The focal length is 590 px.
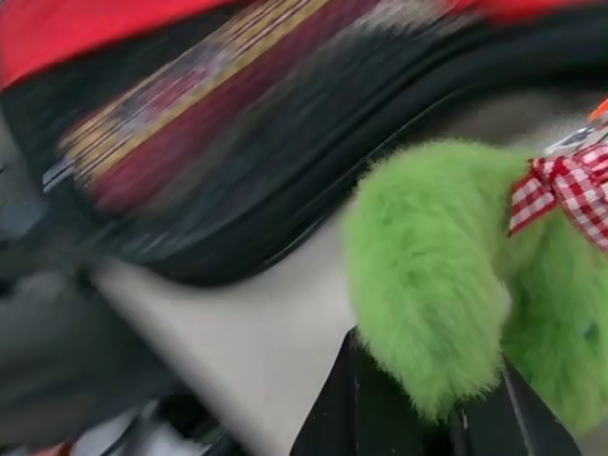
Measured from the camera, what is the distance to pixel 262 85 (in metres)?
0.15

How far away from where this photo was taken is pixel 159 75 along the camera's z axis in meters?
0.17

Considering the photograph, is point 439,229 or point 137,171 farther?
point 137,171

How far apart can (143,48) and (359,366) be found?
0.13 metres

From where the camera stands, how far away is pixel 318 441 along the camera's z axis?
64 mm

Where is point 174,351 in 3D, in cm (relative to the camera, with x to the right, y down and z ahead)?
(-3.5, 3.4, 16.3)

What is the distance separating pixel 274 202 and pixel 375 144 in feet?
0.09

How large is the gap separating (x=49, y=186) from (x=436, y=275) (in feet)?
0.43

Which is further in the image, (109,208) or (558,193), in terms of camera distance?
(109,208)

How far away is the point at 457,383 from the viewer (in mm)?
65

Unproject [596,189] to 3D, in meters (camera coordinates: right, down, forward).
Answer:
(0.048, -0.006, 0.093)

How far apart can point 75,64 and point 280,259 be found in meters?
0.08

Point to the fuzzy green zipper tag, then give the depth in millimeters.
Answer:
(480, 278), 68 millimeters

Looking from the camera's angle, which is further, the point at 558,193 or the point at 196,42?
the point at 196,42

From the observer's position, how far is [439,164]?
8.5 centimetres

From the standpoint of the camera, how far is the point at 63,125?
6.74 inches

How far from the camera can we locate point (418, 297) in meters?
0.07

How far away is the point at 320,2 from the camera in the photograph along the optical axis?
0.504 ft
